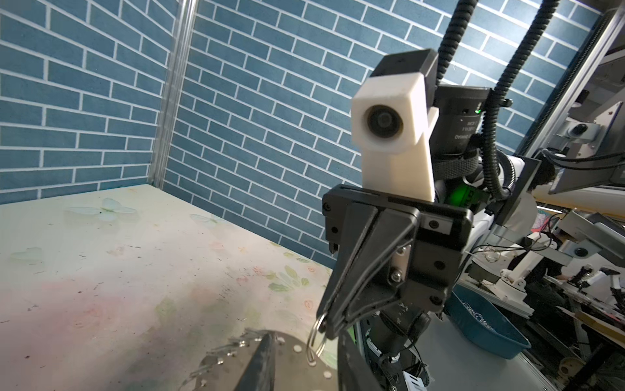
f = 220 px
> In this picture, how far from the camera is point (185,250)? Answer in a sentence.
Its depth is about 47.5 cm.
> In this picture, how far from the camera is point (317,223)? Answer in a sentence.
Its depth is about 70.5 cm.
> In this picture, how far from the camera is point (266,180)? Answer in a sentence.
Its depth is about 69.9 cm.
> In this picture, how far from the camera is point (280,338)? Answer in a sentence.
Its depth is about 14.1 cm.
> In this picture, how far from the camera is point (93,238)? Answer in a sentence.
Its depth is about 40.2 cm.
> In this picture, how far from the camera is point (201,333)? Answer in a sentence.
Its depth is about 32.4 cm.
> Is the separation between point (191,22) and the camera under 100 cm?
Yes
> What's the spatial distance between point (201,333) and point (185,250)? Tell me briefly.
Around 20.5 cm.
